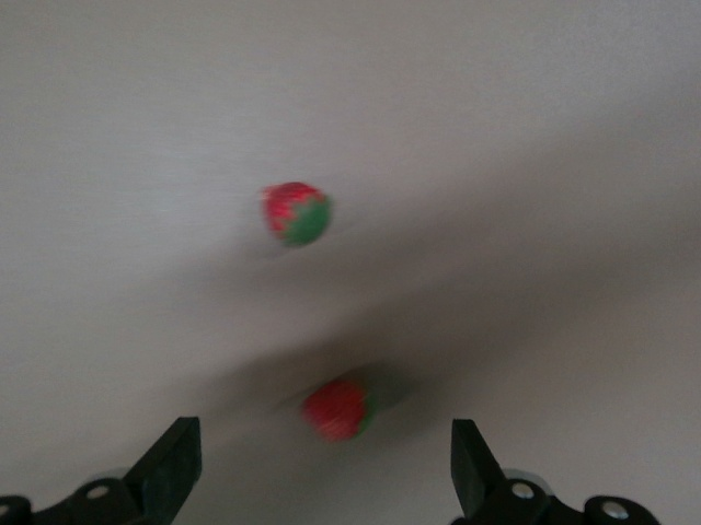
| the strawberry at pixel (296, 208) along-axis distance ahead of gripper | 1.7 inches |
| the strawberry at pixel (296, 208) L/R of the gripper | left |
| Image vertical correction to aim the fingers at the strawberry at pixel (296, 208) | up |
